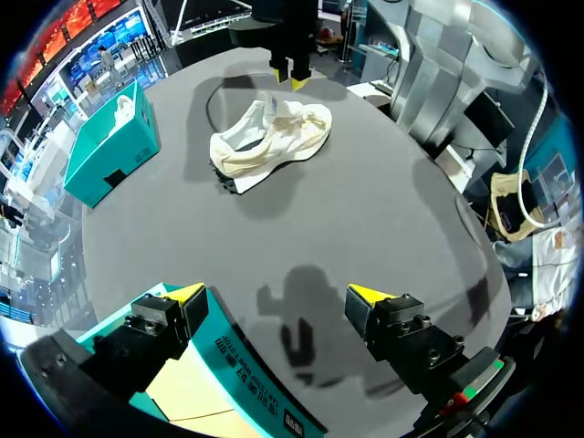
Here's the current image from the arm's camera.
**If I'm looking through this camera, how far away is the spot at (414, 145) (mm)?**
417 mm.

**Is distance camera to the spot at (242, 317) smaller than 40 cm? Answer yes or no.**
Yes.

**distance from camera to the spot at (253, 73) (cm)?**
56.7 cm.

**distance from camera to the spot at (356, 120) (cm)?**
44.6 cm.

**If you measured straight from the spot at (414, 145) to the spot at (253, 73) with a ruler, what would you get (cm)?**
60.6 cm.

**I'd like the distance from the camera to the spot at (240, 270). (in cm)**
31.2 cm.

